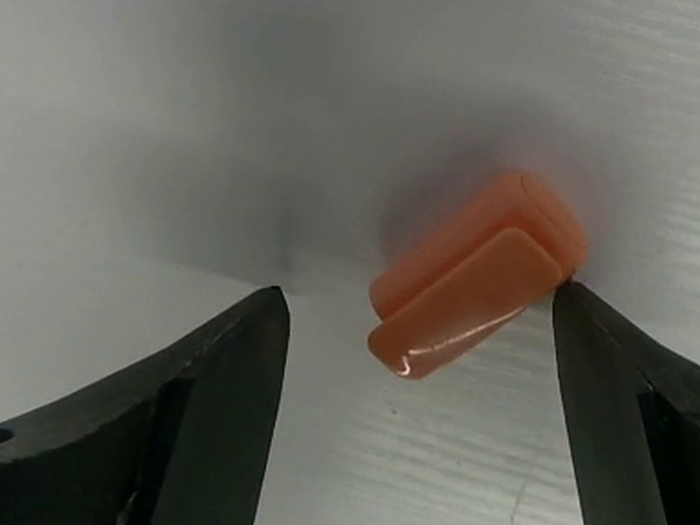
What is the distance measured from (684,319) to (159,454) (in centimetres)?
10.9

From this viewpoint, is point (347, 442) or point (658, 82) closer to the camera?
point (658, 82)

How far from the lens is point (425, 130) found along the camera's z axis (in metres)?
0.136

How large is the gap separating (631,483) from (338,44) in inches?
3.48

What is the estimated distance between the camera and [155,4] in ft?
0.441

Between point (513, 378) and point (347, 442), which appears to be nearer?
point (513, 378)

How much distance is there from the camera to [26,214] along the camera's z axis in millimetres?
167

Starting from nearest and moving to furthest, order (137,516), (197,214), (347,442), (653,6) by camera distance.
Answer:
(137,516) → (653,6) → (197,214) → (347,442)

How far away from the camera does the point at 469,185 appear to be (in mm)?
140

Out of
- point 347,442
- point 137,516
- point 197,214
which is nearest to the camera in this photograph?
point 137,516

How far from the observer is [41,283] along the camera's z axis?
0.176 m

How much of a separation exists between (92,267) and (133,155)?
3.2cm

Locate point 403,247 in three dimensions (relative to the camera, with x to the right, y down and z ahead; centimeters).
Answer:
(1.1, -0.3, 15.1)

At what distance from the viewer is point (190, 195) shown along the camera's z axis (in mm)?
155

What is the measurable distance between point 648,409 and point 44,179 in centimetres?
13.1

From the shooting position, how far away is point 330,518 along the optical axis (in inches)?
7.85

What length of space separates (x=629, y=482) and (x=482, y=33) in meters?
0.078

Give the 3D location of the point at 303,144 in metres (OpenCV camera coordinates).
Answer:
(-0.009, -0.023, 0.143)

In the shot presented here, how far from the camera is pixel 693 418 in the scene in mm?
76

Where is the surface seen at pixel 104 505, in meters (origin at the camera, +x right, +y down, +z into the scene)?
(-0.024, 0.024, 0.076)

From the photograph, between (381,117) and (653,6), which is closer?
(653,6)

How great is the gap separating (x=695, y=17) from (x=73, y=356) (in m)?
0.158

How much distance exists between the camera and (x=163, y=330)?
17.6cm
